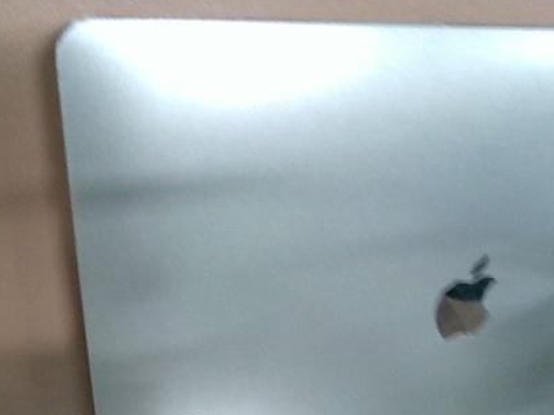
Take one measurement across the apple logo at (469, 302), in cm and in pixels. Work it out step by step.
Real span ~ 3.2 cm
Edge pixels: (438, 329), (494, 281)
Span in pixels = sqrt((494 - 438)**2 + (329 - 281)**2) = 74 px
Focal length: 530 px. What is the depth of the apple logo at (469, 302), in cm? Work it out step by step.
Depth = focal length * real span / span in pixels = 530 * 3.2 / 74 = 22.9 cm
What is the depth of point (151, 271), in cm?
17.4
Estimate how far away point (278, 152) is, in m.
0.17
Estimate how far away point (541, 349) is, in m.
0.26
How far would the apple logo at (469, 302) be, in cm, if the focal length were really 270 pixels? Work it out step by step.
Depth = focal length * real span / span in pixels = 270 * 3.2 / 74 = 11.7 cm
